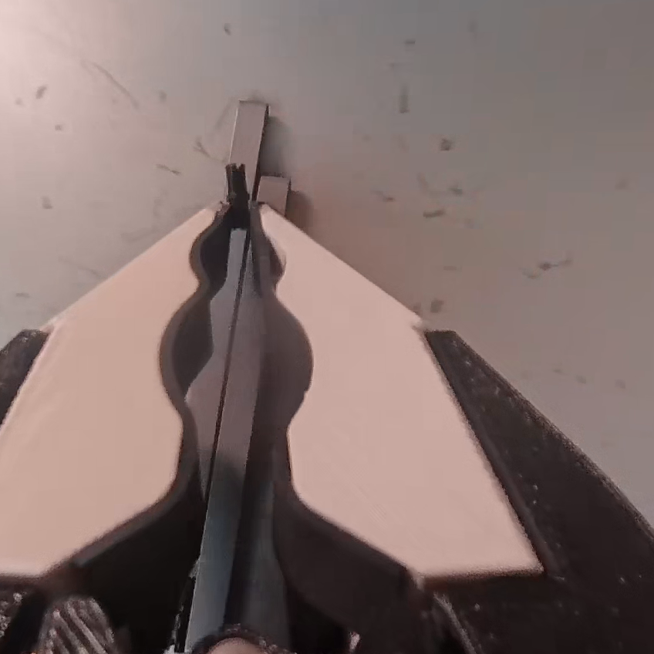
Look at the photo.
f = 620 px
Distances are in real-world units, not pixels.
| spatial distance the spot at column 337, row 288 to the spot at column 434, row 143 | 3.2 in |
| the spot at column 647, row 184 depth from viewpoint | 6.7 in |
| the spot at column 358, row 61 range from camera | 6.8 in |
| closest between the spot at column 434, row 143 and the spot at column 337, row 288 | the spot at column 337, row 288 |
| depth at the spot at column 11, row 305 | 6.4 in |
| the spot at column 11, row 305 to the spot at column 647, row 184 straight line | 6.8 in |
